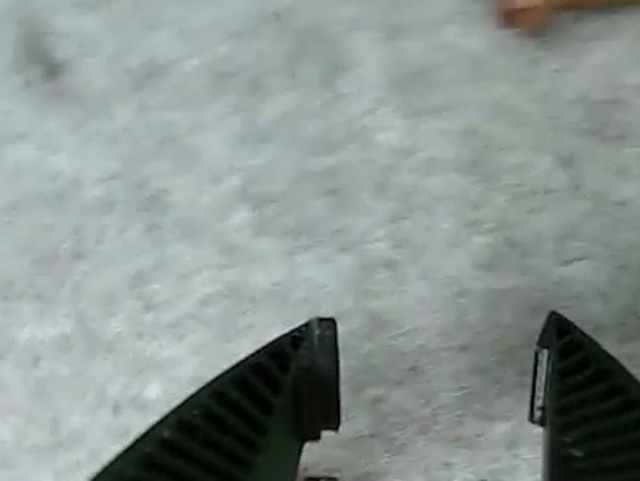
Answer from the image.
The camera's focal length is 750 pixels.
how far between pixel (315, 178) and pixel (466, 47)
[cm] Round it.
About 5 cm.
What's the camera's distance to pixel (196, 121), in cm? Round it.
About 20 cm from the camera.
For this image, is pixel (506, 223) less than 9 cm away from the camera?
no
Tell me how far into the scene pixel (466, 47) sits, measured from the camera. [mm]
It's roughly 183 mm from the lens.
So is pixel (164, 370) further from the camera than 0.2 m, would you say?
yes
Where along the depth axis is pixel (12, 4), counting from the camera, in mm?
Around 185 mm.
